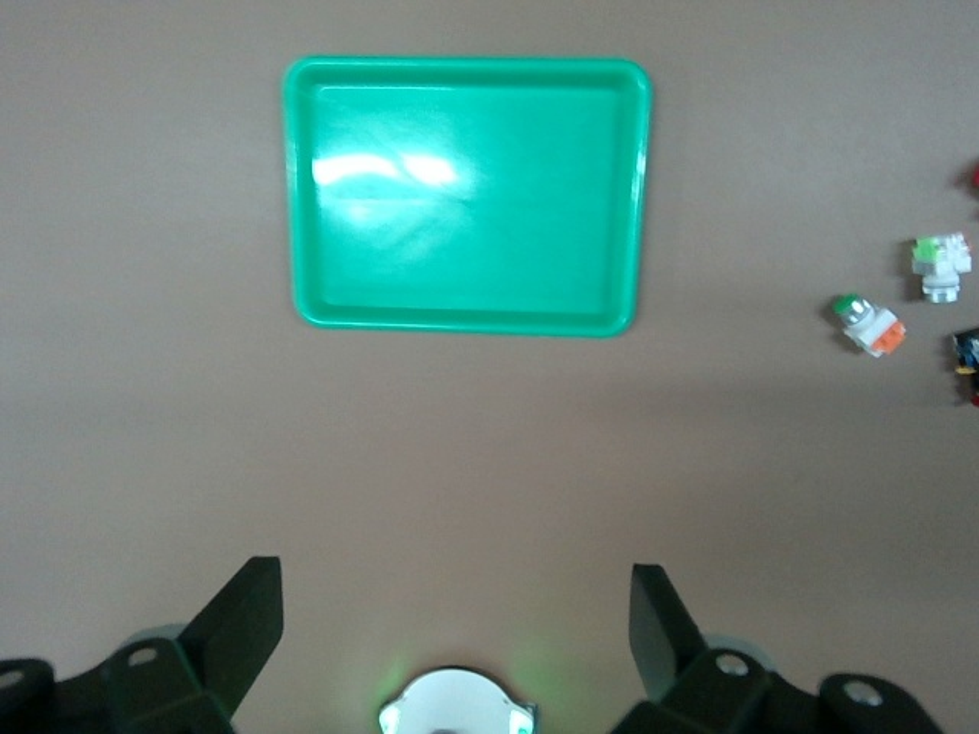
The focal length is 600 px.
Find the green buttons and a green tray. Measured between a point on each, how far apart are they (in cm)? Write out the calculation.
Green buttons: pixel (869, 324), depth ≈ 56.9 cm
Green tray: pixel (467, 191), depth ≈ 58.3 cm
Difference across the image ≈ 41.1 cm
Depth difference = 58.3 − 56.9 = 1.4 cm
Total distance = √(difference across the image² + depth difference²) = √(41.1² + 1.4²) = 41.1 cm
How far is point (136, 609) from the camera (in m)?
0.731
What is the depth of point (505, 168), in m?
0.575
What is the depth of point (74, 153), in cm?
59.4
